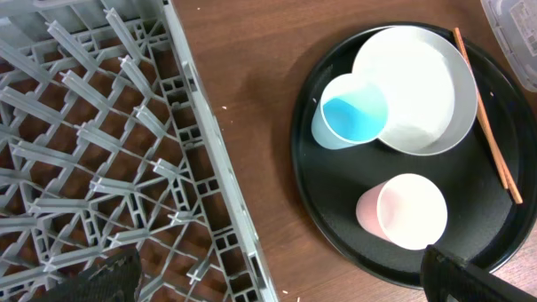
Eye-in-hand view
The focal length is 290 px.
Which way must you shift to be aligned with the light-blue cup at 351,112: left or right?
Should be right.
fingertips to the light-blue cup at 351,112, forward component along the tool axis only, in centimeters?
27.5 cm or so.
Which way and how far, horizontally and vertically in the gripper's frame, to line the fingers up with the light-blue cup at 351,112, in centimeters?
You'd move 8.3 cm right and 3.1 cm down.
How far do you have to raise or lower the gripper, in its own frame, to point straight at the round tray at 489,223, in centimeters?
Move the gripper 18.0 cm down.
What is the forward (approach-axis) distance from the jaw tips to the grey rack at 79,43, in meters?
0.262 m or so.
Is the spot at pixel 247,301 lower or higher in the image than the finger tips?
The spot at pixel 247,301 is lower in the image.
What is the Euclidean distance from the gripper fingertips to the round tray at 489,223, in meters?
0.418 m, roughly.
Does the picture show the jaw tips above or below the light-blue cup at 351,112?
The jaw tips appear below the light-blue cup at 351,112 in the picture.
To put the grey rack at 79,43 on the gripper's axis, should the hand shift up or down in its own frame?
Go up.
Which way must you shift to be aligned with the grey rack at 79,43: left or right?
I'm going with left.
